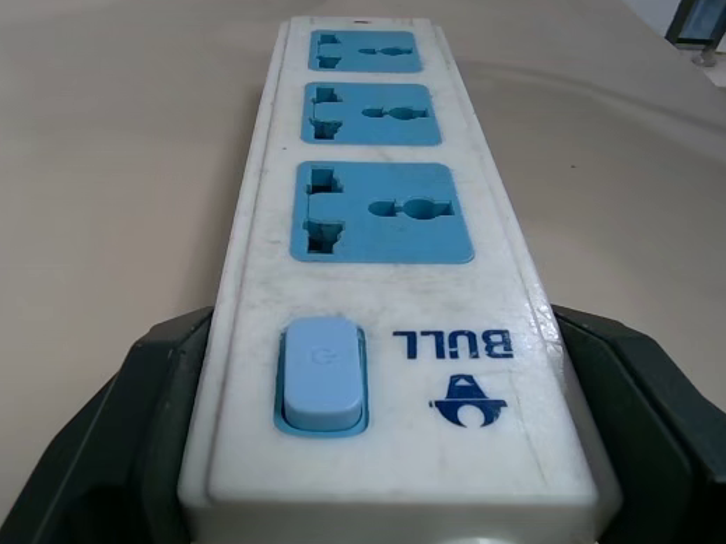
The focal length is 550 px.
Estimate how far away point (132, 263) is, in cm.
13.6
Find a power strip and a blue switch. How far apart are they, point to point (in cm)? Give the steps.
Power strip: at (389, 413), depth: about 7.5 cm
Blue switch: at (321, 399), depth: about 7.2 cm
Offset in the image plane: about 1.0 cm
Depth offset = 7.5 - 7.2 = 0.3 cm
Straight-line distance = sqrt(offset in the image plane^2 + depth offset^2) = sqrt(1.0^2 + 0.3^2) = 1.0 cm
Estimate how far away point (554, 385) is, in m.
0.078
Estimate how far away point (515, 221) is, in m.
0.106
